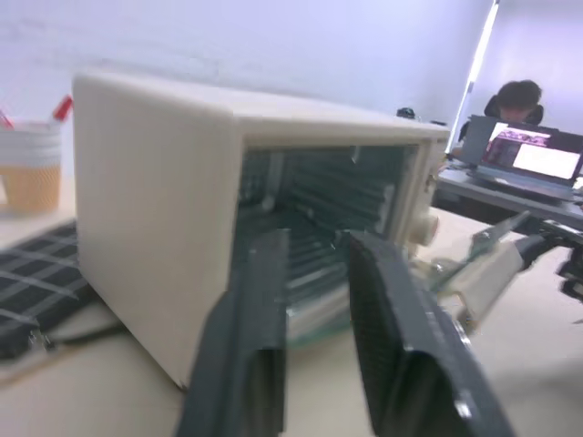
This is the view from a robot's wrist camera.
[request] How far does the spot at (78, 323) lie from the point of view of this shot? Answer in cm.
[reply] ~27.0 centimetres
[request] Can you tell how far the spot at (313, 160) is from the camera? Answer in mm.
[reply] ~439 millimetres
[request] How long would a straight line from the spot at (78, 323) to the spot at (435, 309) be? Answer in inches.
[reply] ~11.2 inches
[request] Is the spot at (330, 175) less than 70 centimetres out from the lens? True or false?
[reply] True
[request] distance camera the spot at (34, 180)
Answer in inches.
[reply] ~16.2 inches
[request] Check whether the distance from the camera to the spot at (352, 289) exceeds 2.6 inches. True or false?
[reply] True
